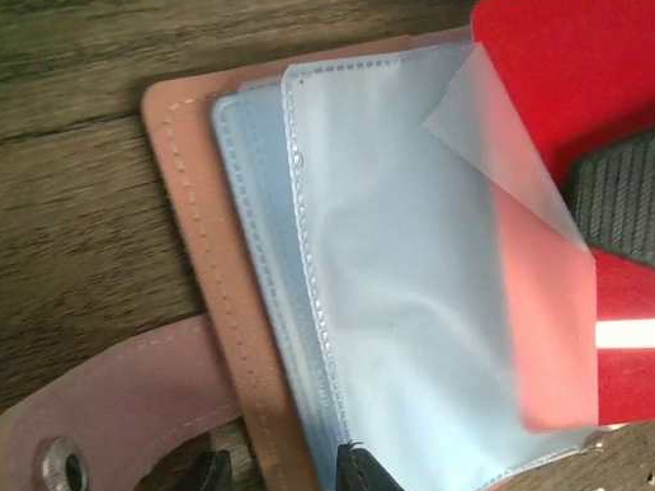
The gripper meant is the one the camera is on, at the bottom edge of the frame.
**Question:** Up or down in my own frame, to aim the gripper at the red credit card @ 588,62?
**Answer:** Up.

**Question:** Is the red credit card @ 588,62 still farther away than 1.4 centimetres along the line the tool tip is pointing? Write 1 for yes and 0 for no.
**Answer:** 1

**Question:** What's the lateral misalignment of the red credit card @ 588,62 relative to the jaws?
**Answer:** 5.3 centimetres to the right.

